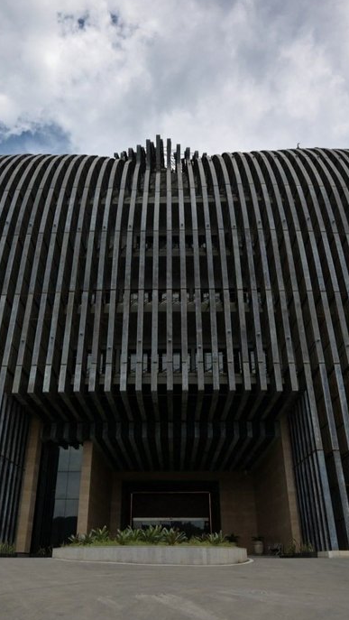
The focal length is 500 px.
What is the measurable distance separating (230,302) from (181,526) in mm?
15152

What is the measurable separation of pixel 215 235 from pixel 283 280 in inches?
210

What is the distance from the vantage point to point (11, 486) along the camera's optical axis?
23.1 metres

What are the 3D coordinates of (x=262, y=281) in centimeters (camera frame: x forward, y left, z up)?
(2539, -449, 148)

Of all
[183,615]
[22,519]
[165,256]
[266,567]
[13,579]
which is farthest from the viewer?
[165,256]

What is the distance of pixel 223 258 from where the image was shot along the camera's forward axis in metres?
25.8

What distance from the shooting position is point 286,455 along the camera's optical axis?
24282mm

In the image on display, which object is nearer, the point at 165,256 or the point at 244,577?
the point at 244,577

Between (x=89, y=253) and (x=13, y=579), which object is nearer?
(x=13, y=579)

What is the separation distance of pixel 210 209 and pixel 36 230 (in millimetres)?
9980

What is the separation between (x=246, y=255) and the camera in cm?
2596

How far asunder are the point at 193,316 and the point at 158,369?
4.17 metres

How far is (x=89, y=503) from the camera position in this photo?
24.3 metres

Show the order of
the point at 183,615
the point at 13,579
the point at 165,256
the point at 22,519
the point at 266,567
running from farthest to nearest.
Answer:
the point at 165,256 → the point at 22,519 → the point at 266,567 → the point at 13,579 → the point at 183,615

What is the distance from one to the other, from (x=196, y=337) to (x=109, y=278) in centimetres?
553

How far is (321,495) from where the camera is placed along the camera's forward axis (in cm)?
2087

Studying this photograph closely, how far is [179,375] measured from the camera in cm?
2304

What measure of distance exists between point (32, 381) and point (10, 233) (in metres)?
9.02

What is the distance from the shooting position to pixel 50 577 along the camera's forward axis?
1064 cm

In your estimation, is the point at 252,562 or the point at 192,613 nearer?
the point at 192,613

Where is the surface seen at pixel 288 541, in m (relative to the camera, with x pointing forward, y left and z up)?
(23.01, -5.22, -10.64)

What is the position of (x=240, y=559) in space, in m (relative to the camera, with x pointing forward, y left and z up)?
(15.97, -2.10, -7.97)

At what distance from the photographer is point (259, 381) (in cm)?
2230
